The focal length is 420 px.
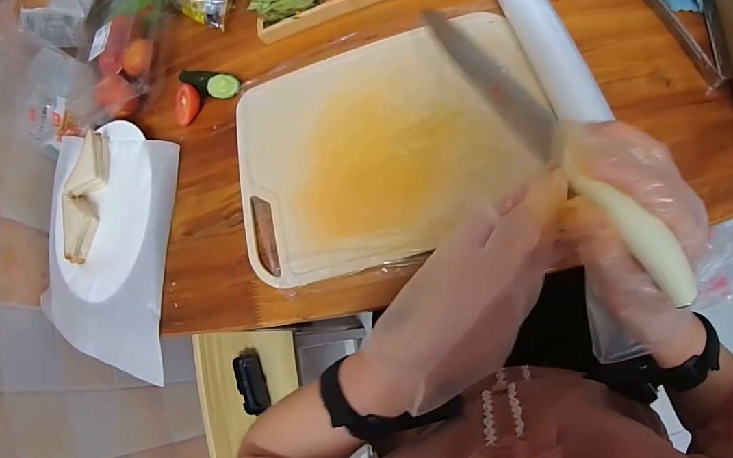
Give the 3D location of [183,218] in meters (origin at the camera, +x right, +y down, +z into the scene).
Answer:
(-0.227, -0.008, 0.486)

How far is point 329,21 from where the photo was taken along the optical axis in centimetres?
46.3

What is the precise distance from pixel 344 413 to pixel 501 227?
0.551ft

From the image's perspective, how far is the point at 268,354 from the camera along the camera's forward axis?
0.729m

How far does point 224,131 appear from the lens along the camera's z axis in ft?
1.588

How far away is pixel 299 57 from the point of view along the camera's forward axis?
1.573 ft

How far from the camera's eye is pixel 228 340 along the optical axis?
0.763 metres

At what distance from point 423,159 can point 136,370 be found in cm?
43.6

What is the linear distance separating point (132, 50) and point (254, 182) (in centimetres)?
30.7

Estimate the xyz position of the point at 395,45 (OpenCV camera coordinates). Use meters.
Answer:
(0.026, -0.192, 0.417)

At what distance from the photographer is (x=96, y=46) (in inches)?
19.40

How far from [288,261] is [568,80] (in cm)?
32.0

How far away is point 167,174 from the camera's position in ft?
1.575

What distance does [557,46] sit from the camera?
33.8 cm

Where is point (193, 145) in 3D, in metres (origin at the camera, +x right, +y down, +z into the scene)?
(-0.225, -0.099, 0.501)

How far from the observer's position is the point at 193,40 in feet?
1.858
